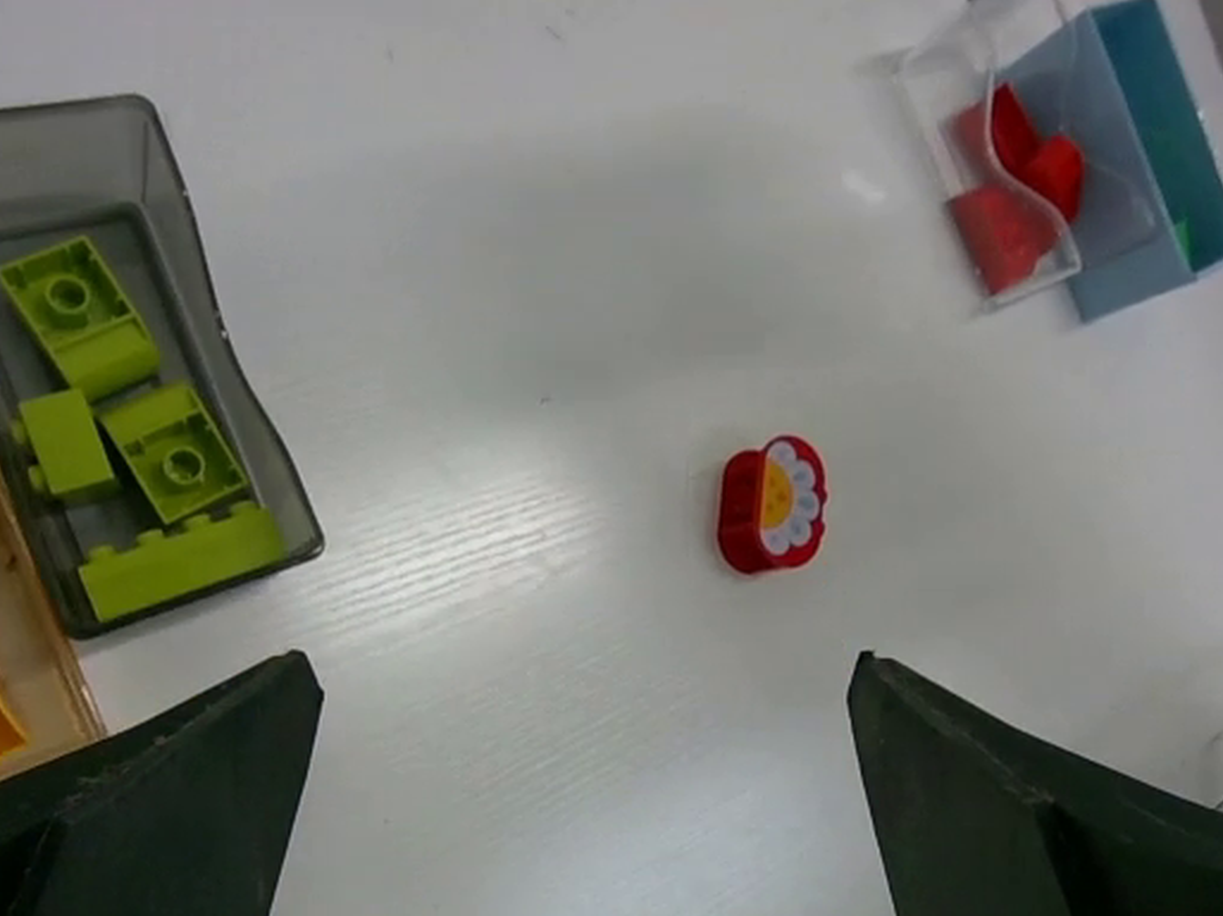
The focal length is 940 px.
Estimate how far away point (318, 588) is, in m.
0.366
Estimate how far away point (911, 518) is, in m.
0.509
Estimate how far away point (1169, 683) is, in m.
0.589
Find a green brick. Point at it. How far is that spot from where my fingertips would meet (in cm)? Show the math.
Where the fingertips would meet: pixel (579, 678), depth ~ 14.9 cm
Green brick: pixel (65, 292), depth ~ 32.5 cm
Ahead = object depth - fingertip depth = 32.5 - 14.9 = 17.6 cm
Right of the fingertips ~ -18.8 cm
Down from the fingertips ~ -11.3 cm
Total distance = sqrt(ahead**2 + right**2 + down**2) = sqrt(17.6**2 + (-18.8)**2 + (-11.3)**2) = 28.1 cm
